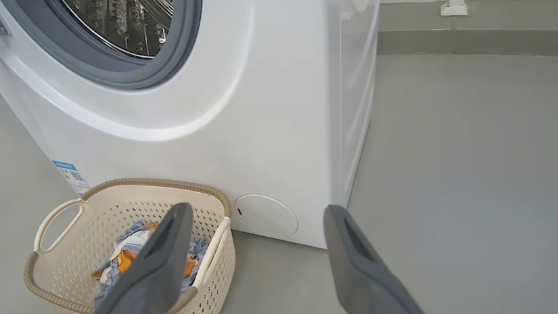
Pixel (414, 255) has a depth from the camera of 50.5 cm.
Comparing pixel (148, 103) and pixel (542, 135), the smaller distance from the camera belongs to pixel (148, 103).
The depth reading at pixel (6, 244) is 62.3 cm.
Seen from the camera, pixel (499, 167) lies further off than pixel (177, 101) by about 19.0 cm.
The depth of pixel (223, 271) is 43.1 cm.
